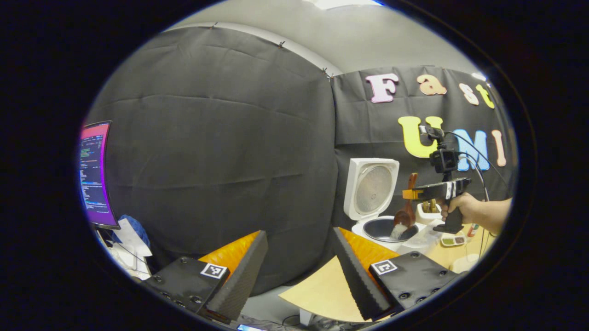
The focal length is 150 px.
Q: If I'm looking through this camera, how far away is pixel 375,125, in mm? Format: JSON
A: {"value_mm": 961}
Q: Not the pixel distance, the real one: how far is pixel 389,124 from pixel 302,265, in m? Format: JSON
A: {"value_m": 1.396}
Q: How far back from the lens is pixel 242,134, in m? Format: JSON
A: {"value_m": 0.642}
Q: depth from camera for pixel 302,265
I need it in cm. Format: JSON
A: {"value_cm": 92.6}
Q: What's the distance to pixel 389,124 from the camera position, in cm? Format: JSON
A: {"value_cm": 88.4}
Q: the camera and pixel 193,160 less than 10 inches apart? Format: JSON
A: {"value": false}
